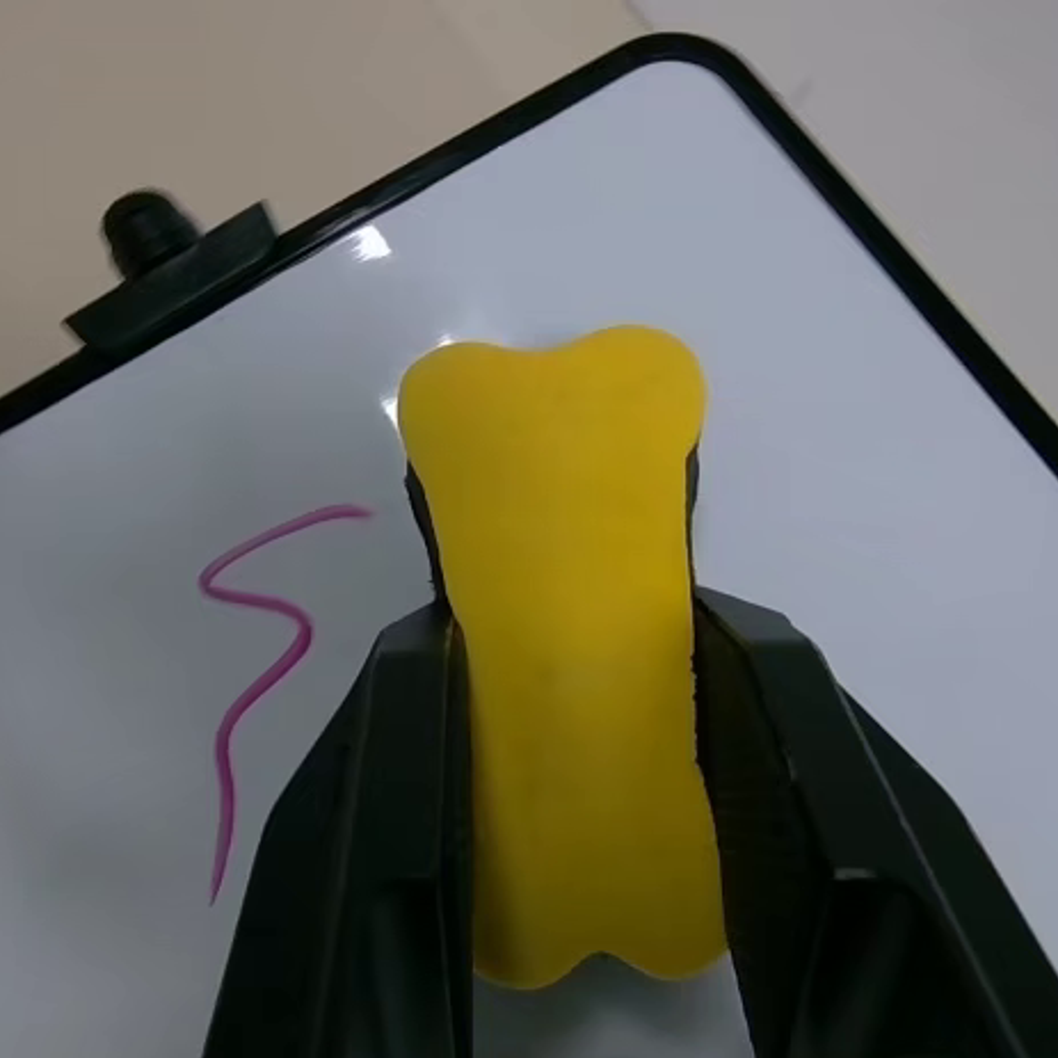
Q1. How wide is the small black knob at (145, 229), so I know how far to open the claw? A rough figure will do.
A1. 1 cm

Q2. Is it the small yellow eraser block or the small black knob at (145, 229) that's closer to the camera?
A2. the small yellow eraser block

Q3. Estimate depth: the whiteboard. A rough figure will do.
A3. 11 cm

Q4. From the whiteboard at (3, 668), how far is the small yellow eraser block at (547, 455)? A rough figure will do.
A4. 7 cm

